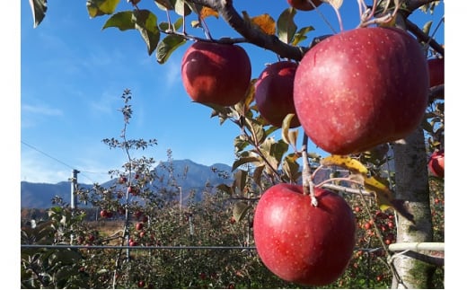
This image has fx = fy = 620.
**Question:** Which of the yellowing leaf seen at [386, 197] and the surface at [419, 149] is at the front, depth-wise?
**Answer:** the yellowing leaf seen at [386, 197]

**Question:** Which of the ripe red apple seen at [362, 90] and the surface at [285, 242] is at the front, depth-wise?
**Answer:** the ripe red apple seen at [362, 90]

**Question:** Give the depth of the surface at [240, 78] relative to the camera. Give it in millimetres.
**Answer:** 590 millimetres

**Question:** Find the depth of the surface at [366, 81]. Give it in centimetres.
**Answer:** 41.4 centimetres

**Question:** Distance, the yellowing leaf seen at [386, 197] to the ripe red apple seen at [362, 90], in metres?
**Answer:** 0.098 metres

